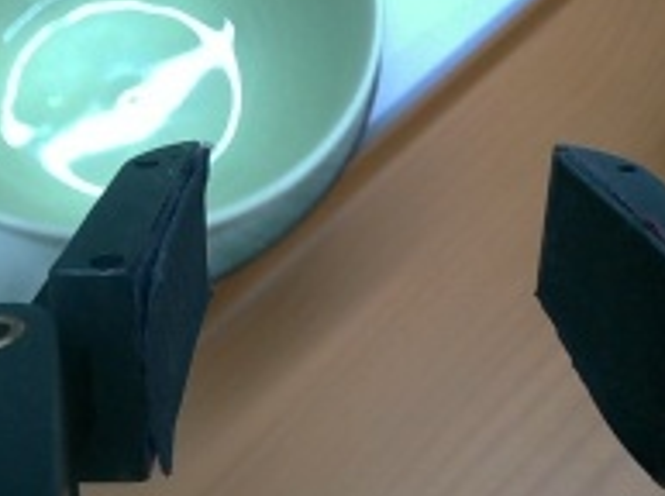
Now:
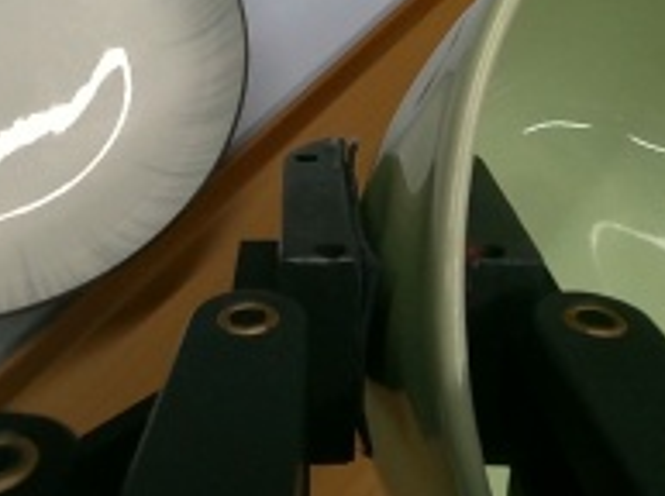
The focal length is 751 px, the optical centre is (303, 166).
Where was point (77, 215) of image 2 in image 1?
hidden
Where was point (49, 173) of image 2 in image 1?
hidden
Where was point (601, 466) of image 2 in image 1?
on the gripper
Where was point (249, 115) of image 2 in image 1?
[374, 108]
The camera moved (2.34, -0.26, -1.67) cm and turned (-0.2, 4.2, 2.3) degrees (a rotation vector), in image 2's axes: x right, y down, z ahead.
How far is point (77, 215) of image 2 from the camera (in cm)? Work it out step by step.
Same point in image 1: hidden, so can't triangulate
Estimated depth ≈ 23.1 cm
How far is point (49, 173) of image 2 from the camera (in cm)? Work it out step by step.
Same point in image 1: hidden, so can't triangulate
Estimated depth ≈ 23.7 cm
